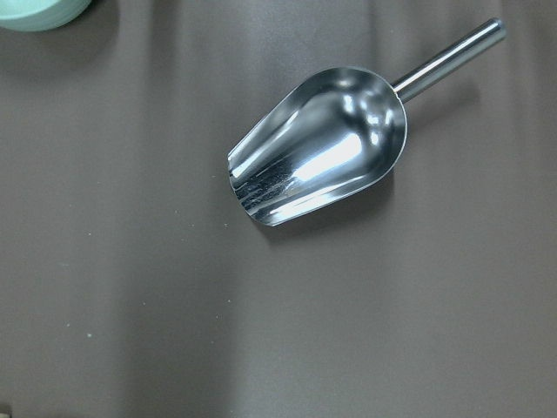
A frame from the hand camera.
Question: Camera distance of the spot at pixel (168, 370)? Tell me briefly.
Answer: Measured from the camera, the spot at pixel (168, 370) is 329 mm away.

Question: Estimate, in the real 3D scene, the distance from the spot at pixel (261, 402) to the spot at pixel (419, 218). Tell me briefly.
Answer: Straight-line distance, the spot at pixel (261, 402) to the spot at pixel (419, 218): 200 mm.

Question: How far from the camera would you say the spot at pixel (419, 218) is? Tell me briefly.
Answer: In camera coordinates, the spot at pixel (419, 218) has a depth of 341 mm.

